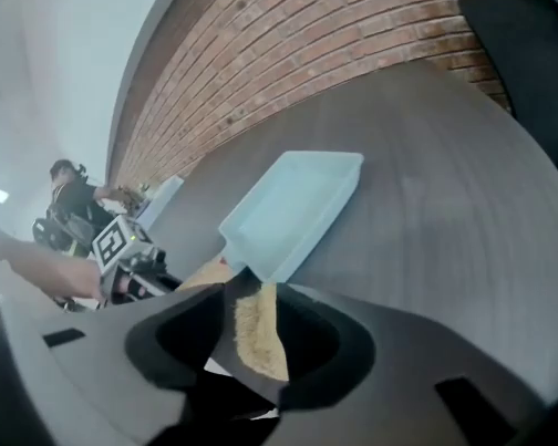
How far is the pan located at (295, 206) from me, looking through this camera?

That's 265 mm.

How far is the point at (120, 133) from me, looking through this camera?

That's 956 mm.

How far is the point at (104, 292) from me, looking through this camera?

That's 138 mm.

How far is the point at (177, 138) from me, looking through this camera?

That's 902 mm.

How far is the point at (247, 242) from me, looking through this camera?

That's 273 mm.

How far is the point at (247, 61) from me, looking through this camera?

That's 470 mm.

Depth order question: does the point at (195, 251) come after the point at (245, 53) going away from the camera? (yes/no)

No.

